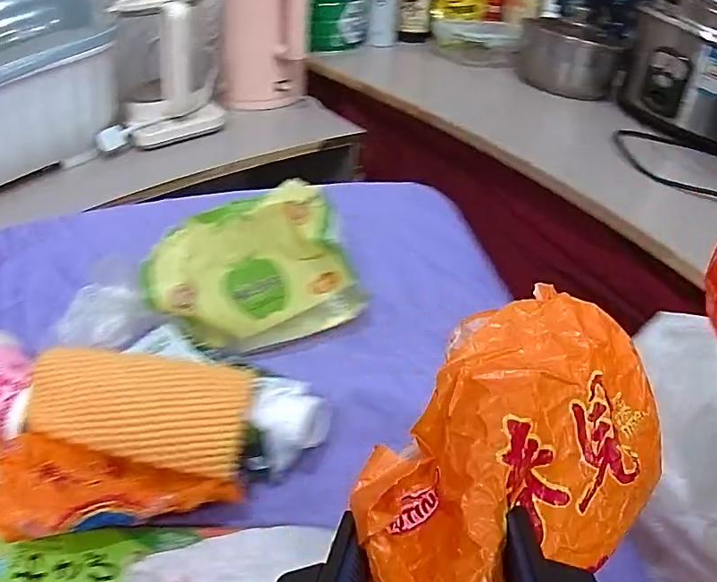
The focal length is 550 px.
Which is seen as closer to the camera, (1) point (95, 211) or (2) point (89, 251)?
(2) point (89, 251)

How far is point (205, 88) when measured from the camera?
0.81 metres

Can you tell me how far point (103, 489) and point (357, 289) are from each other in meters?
0.22

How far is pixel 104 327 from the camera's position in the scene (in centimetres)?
35.4

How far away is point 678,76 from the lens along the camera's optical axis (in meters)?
0.67

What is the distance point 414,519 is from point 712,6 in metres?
0.85

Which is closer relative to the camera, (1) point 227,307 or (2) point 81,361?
(2) point 81,361

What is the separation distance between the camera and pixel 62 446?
0.877 feet

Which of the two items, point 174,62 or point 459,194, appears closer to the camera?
point 174,62

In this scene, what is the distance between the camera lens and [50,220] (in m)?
0.52

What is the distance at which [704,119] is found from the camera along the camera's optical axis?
686mm

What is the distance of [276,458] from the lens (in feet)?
0.96

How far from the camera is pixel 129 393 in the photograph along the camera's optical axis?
0.916 ft

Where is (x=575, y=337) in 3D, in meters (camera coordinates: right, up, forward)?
(0.066, -0.013, 0.157)

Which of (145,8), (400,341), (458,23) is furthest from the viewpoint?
(458,23)

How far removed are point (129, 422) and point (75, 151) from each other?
1.930 feet

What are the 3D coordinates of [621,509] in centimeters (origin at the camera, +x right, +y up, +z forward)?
(7.3, -6.0, 13.3)

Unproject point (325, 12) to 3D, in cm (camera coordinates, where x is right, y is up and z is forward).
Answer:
(-7.4, 51.2, 91.8)

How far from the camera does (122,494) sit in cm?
24.0

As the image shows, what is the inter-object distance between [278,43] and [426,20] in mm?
377

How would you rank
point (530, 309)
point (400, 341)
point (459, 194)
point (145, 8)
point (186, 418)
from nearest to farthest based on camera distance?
point (530, 309), point (186, 418), point (400, 341), point (145, 8), point (459, 194)

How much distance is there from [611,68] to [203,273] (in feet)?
2.52

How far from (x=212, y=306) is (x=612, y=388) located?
0.885ft
